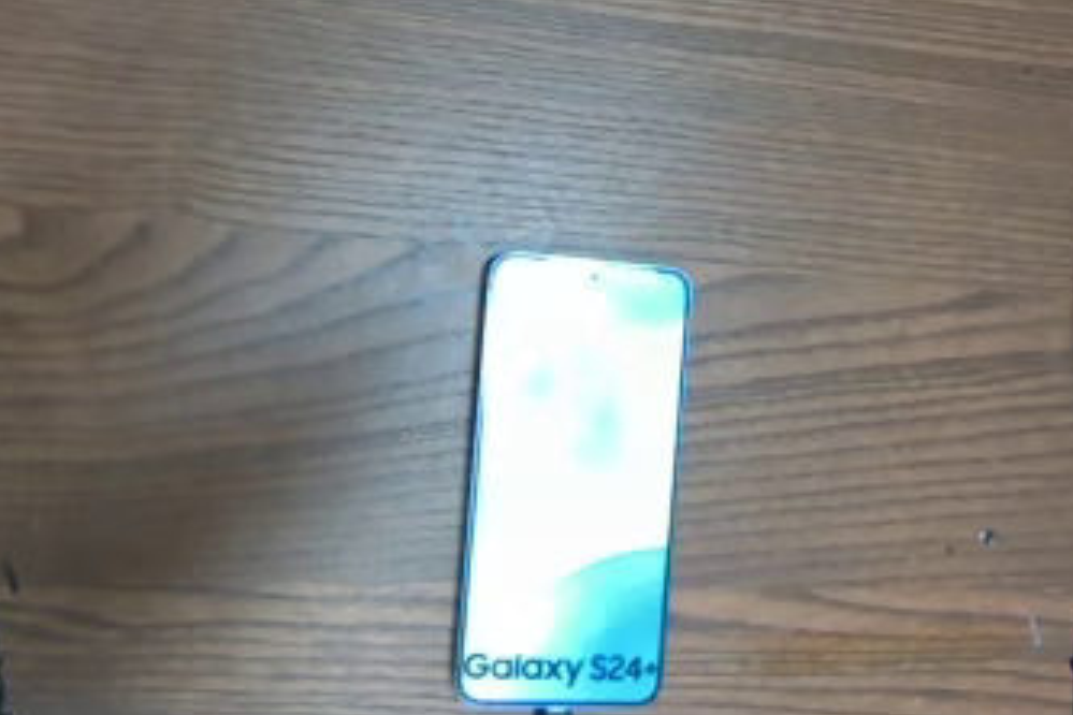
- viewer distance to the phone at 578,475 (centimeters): 37.2
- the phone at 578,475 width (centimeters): 7.3
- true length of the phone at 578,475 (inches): 6.2
